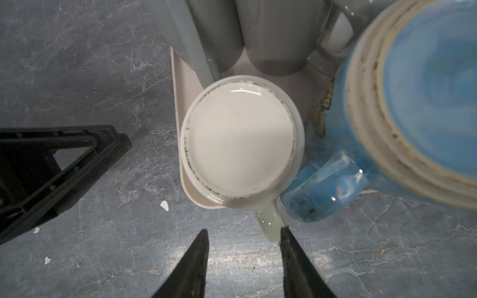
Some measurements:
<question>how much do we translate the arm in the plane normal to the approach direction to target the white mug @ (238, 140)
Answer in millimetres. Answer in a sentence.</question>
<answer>2 mm to the left and 41 mm up should do it.</answer>
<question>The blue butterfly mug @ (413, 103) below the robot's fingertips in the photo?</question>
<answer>No.</answer>
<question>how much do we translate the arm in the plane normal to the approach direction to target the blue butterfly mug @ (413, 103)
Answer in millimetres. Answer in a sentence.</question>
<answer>62 mm to the right and 72 mm up should do it.</answer>
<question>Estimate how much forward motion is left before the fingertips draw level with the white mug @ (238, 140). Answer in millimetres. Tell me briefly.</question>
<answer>I'd say 33 mm.</answer>
